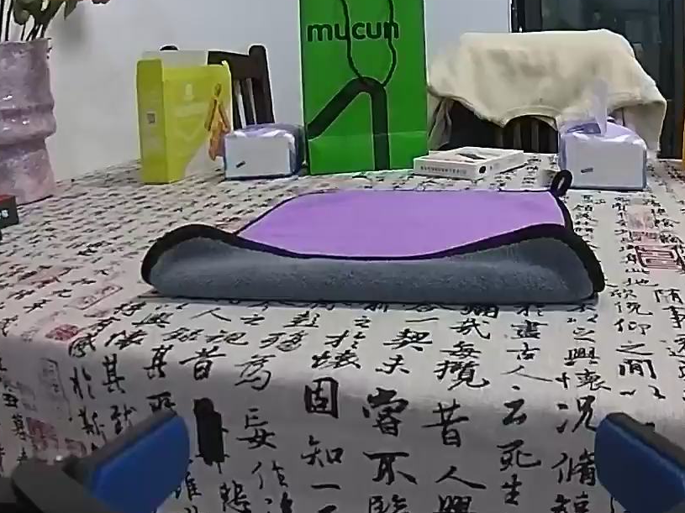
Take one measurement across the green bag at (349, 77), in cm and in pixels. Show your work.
Physical size ≈ 17.0 cm
Endpoints: (301, 79), (425, 74)
Size in pixels = √((425 - 301)² + (79 - 74)²) = 124 px
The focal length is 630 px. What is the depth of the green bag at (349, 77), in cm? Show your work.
Distance from the camera = focal length × physical size / size in pixels = 630 × 17.0 / 124 = 86.4 cm
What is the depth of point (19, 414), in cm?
35.9
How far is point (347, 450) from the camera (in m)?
0.29
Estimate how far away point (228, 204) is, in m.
0.68
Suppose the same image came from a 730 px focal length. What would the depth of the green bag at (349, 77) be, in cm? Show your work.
Distance from the camera = focal length × physical size / size in pixels = 730 × 17.0 / 124 = 100.1 cm
